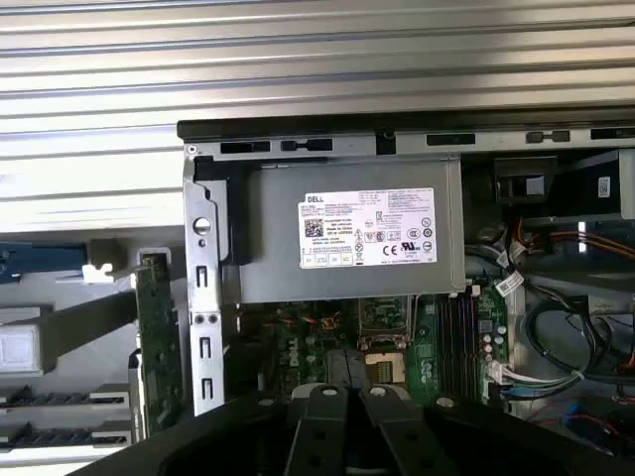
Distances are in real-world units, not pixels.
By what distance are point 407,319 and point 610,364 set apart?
20.1 cm

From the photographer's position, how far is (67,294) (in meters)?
0.370

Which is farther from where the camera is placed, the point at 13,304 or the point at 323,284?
the point at 13,304

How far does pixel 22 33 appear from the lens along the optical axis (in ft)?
1.222

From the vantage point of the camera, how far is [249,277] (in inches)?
8.76

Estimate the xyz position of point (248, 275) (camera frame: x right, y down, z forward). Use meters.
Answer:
(-0.039, 0.019, 0.222)

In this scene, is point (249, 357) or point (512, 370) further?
point (512, 370)

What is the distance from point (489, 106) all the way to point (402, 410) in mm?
351

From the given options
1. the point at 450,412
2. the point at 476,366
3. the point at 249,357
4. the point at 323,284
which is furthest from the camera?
the point at 476,366

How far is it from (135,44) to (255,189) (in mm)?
261

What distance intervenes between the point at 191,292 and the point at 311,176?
0.298 feet

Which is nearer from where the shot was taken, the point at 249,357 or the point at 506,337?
the point at 249,357

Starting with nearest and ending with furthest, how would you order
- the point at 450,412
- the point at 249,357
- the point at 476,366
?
the point at 450,412
the point at 249,357
the point at 476,366

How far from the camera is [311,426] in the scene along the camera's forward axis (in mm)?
93

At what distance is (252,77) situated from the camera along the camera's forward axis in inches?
14.73

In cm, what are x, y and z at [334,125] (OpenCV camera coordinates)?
(0.9, -6.3, 21.1)

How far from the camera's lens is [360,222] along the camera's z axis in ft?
0.732

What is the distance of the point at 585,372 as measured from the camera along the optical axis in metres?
0.319

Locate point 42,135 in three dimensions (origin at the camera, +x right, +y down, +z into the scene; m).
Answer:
(-0.267, -0.103, 0.375)

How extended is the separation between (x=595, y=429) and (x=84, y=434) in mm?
462

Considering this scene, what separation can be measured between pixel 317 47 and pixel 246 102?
86 mm

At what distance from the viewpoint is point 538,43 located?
37.0cm

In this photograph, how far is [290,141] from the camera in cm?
21.1
